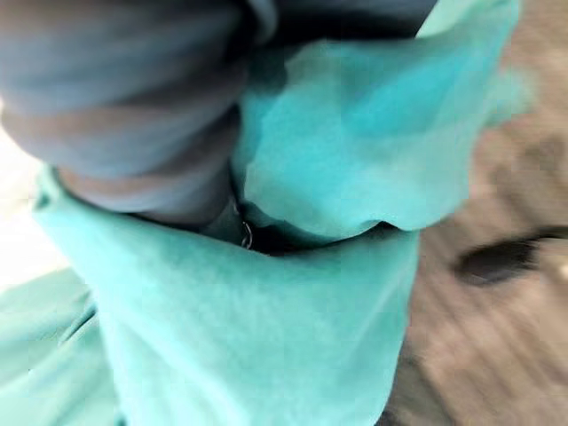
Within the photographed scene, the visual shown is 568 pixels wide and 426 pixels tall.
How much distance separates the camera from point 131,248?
6.7 cm

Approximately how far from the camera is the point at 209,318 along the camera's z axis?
0.230 feet

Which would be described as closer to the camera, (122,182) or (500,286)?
(122,182)

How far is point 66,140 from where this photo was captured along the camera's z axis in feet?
0.164

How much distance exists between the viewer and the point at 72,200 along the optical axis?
0.064 m

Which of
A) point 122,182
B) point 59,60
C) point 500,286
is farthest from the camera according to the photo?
point 500,286

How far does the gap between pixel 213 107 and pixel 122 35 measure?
0.062 ft

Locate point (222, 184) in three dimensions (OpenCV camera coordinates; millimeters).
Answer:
(-14, -10, 70)

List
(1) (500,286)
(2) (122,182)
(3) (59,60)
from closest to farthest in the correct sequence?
(3) (59,60) < (2) (122,182) < (1) (500,286)

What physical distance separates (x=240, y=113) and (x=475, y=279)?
610mm

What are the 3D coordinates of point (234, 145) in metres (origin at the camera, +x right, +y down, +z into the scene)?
(-0.011, -0.020, 0.067)

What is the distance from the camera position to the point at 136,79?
4.4cm

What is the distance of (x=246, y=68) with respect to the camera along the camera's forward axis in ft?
0.189

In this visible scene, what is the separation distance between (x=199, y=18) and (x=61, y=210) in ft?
0.177

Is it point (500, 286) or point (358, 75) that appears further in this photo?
point (500, 286)

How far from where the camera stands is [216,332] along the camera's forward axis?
0.071 metres

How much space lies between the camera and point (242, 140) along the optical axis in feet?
0.233

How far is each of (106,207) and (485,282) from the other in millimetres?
635

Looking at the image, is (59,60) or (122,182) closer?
(59,60)

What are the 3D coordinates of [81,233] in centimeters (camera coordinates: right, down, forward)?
(-4.9, 0.3, 6.6)

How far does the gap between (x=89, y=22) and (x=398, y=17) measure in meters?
0.064

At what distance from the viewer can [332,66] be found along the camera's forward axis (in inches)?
2.51

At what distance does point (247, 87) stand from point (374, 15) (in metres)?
0.035
